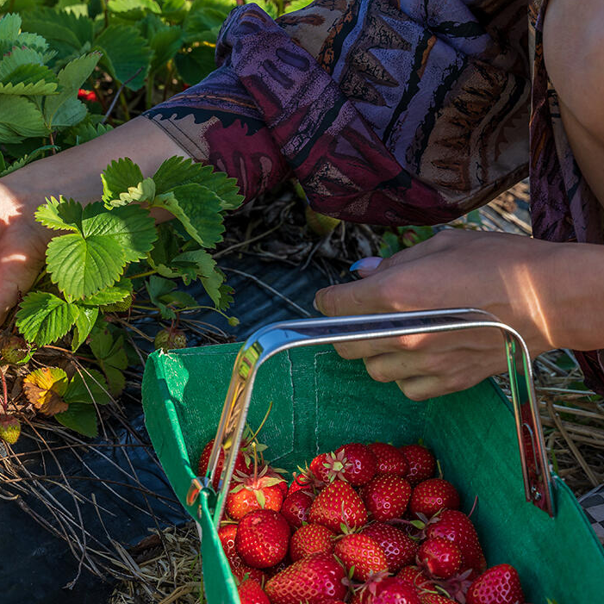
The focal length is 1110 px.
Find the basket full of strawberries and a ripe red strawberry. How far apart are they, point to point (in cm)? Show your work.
Basket full of strawberries: at (364, 482), depth ~ 58.0 cm
Ripe red strawberry: at (345, 465), depth ~ 58.1 cm
Gap in the image plane ~ 1.4 cm
Depth gap = 58.1 - 58.0 = 0.1 cm
Total distance = sqrt(gap in the image plane**2 + depth gap**2) = sqrt(1.4**2 + 0.1**2) = 1.4 cm
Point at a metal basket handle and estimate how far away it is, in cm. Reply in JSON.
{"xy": [364, 332], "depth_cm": 43.9}
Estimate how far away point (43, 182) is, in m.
0.633
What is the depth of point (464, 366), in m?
0.539
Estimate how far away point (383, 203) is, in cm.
68.3
